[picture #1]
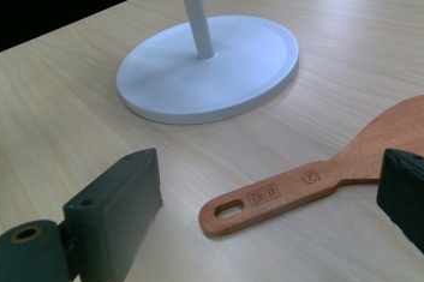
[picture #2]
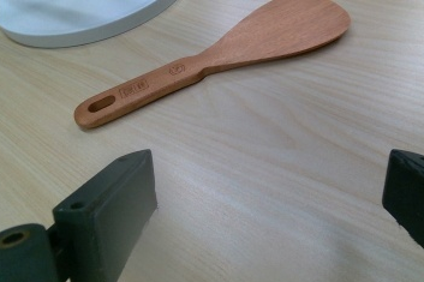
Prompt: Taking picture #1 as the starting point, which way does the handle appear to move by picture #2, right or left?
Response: left

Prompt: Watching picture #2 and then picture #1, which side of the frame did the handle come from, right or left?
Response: left

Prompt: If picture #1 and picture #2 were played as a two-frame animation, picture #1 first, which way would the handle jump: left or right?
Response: left

